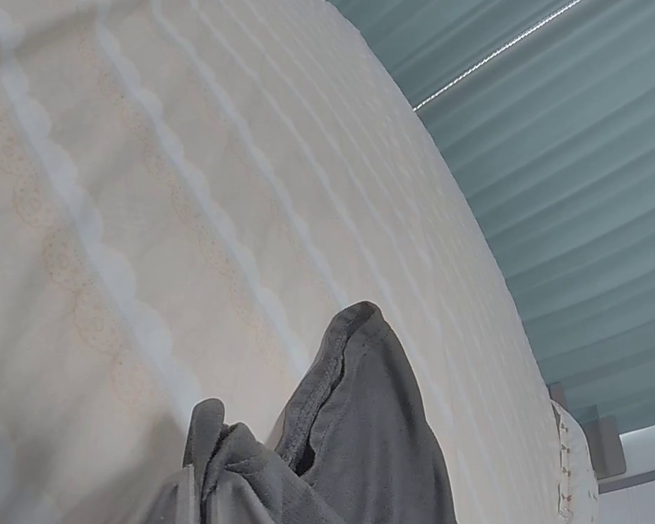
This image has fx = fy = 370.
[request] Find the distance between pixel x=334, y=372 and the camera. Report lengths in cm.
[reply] 21.8 centimeters
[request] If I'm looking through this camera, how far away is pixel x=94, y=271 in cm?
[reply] 12.5 centimeters
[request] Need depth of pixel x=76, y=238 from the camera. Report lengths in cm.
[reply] 12.3 centimeters
